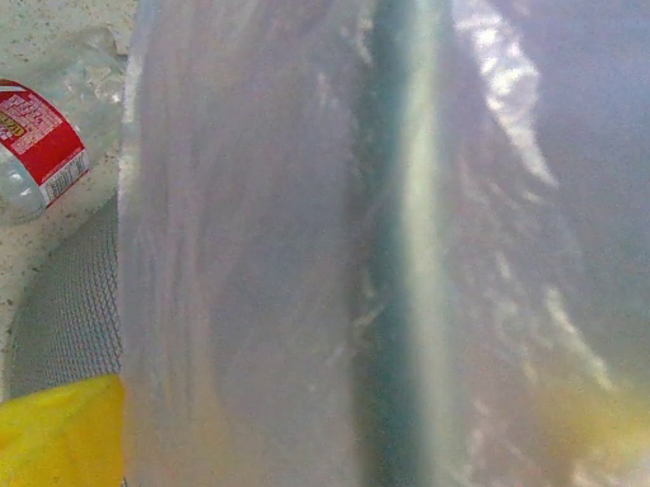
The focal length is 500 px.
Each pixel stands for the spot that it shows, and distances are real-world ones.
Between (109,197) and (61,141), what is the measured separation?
7.5 cm

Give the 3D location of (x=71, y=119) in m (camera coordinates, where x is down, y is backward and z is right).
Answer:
(-0.062, -0.241, -0.127)

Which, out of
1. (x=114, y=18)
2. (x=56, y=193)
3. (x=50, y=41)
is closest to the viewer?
(x=56, y=193)

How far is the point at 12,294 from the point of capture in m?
0.261

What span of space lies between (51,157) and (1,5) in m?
0.127

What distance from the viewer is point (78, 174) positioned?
0.254m

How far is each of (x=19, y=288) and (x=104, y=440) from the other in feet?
0.729

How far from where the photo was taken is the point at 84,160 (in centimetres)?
25.4

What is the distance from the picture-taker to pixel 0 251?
0.260 m

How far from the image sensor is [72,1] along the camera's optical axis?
12.25 inches

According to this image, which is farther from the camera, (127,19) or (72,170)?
(127,19)

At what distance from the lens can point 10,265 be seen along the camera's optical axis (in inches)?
10.34

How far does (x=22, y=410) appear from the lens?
0.075 meters

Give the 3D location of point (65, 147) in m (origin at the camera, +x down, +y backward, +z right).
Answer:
(-0.047, -0.238, -0.128)

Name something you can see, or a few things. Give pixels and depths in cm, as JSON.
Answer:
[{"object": "red-labelled bottle", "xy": [10, 154], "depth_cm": 21.8}]

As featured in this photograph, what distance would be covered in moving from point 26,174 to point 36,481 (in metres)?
0.200

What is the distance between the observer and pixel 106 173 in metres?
0.307

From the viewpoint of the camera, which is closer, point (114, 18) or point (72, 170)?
point (72, 170)
